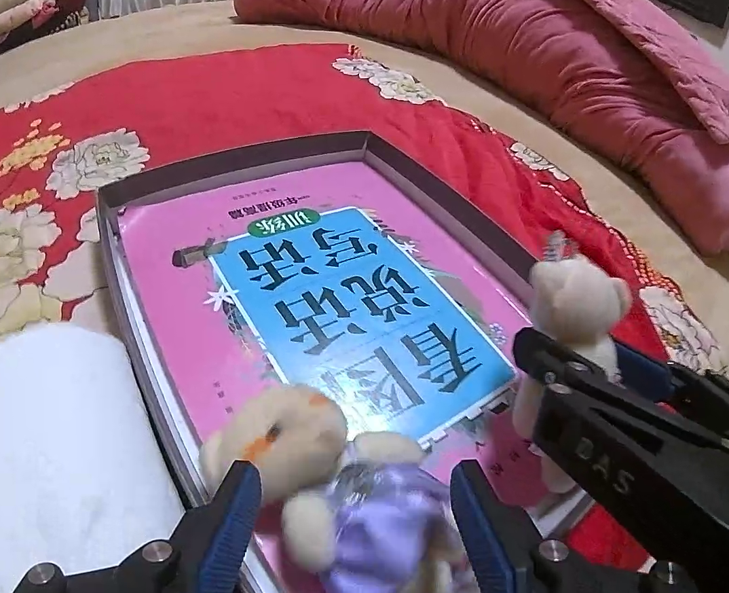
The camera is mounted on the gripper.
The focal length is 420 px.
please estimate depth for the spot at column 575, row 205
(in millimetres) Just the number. 388
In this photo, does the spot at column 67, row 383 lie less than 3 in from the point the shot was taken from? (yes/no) No.
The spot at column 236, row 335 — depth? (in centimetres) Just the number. 20
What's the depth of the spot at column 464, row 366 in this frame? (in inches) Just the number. 8
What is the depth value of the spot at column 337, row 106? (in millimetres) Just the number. 460
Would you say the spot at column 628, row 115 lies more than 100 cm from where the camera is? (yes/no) No.
